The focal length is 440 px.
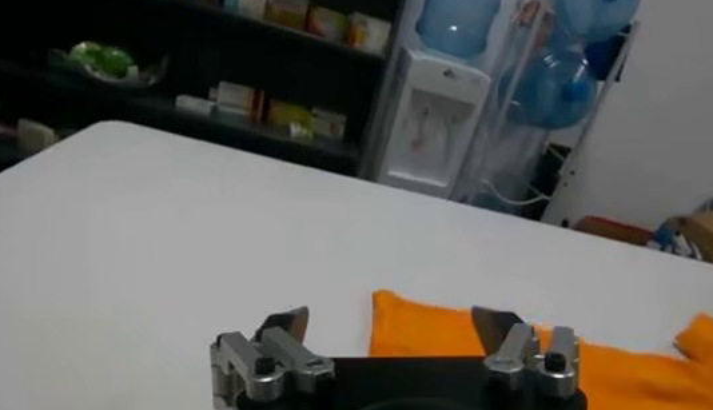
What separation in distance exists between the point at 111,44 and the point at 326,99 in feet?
2.848

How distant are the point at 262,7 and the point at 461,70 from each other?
776 mm

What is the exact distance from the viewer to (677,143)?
1.980m

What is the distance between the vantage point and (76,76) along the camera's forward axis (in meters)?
1.605

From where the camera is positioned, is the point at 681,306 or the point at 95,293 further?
the point at 681,306

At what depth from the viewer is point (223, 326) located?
30.8 cm

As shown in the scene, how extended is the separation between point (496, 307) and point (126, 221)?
0.344 m

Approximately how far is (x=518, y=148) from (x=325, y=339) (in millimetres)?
1890

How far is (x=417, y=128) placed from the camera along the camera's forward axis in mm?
1589

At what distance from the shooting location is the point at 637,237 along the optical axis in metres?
2.098

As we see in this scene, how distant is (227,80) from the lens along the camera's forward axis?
6.018 ft

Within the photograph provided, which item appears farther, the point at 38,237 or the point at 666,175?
the point at 666,175

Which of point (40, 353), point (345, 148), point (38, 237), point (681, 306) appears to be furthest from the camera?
point (345, 148)

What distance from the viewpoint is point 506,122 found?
195.2 centimetres

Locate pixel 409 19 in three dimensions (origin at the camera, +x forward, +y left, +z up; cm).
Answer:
(172.1, -20.9, 72.7)

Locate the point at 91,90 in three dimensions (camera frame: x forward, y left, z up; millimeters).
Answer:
(1571, 926, 401)

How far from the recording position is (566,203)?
211.7cm

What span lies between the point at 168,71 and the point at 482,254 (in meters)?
1.703

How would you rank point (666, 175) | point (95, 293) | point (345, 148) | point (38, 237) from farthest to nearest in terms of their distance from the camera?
point (666, 175)
point (345, 148)
point (38, 237)
point (95, 293)

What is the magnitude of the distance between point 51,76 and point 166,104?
1.257 ft

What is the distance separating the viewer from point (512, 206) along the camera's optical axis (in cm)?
185.1

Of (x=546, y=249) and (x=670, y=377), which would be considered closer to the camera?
(x=670, y=377)

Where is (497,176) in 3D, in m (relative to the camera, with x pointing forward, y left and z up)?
(2.063, -0.672, 0.133)
